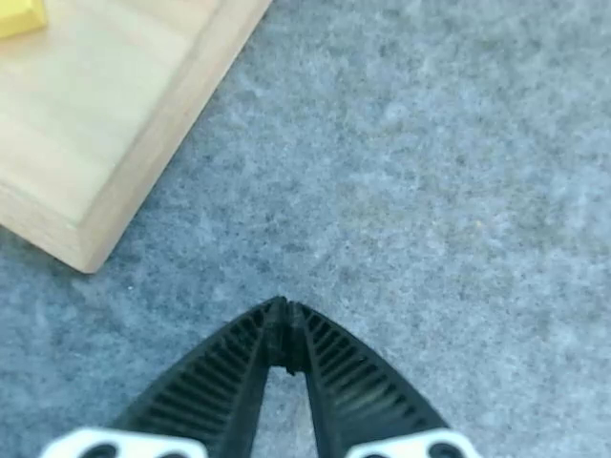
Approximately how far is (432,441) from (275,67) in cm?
12.2

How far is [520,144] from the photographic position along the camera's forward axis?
0.146 m

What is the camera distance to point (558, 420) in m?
0.133

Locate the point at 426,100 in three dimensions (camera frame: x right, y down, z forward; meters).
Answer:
(0.037, -0.044, 0.147)

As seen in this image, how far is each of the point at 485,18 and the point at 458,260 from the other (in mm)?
87

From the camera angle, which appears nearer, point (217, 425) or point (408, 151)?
point (217, 425)

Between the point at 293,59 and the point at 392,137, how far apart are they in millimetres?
43

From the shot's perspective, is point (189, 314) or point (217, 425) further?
point (189, 314)

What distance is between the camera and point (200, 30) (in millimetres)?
146

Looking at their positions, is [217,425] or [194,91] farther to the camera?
[194,91]

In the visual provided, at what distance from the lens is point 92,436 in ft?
0.234

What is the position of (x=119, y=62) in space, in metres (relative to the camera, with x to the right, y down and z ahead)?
(-0.066, -0.055, 0.143)

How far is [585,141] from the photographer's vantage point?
0.147 meters

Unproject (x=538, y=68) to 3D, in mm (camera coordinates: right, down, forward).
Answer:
(77, -56, 150)

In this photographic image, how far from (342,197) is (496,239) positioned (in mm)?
52

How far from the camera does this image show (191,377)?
9.0cm

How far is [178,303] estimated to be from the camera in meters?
0.134

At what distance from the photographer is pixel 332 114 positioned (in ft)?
0.476

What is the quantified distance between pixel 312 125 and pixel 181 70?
0.047 metres

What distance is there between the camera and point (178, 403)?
0.084 metres

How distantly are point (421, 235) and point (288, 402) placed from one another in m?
0.067
